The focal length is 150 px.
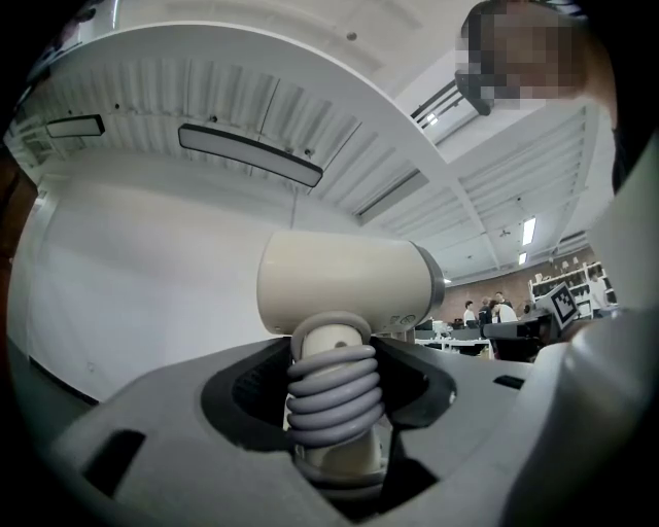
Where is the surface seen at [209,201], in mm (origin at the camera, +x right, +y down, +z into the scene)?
(-1201, -602, 1253)

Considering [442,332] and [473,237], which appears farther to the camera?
[442,332]

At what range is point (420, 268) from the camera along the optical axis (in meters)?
0.101

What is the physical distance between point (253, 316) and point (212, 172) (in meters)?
1.599

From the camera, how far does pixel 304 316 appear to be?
9.4 cm

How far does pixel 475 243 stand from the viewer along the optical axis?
2909 millimetres

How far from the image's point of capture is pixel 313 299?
0.093 metres

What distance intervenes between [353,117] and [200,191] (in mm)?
1607

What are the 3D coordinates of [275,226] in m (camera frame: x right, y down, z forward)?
(-0.586, -0.370, 1.569)

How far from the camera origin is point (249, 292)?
125.6 centimetres

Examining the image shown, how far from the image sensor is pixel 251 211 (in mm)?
1471

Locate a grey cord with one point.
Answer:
(333, 396)

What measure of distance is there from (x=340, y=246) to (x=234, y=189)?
72.83 inches

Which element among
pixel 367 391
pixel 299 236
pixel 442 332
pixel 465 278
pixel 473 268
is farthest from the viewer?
pixel 465 278

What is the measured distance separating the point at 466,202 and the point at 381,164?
1240mm

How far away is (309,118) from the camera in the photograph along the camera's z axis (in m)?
1.043

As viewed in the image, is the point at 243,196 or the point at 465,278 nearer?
the point at 243,196

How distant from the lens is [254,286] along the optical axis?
129.4 centimetres
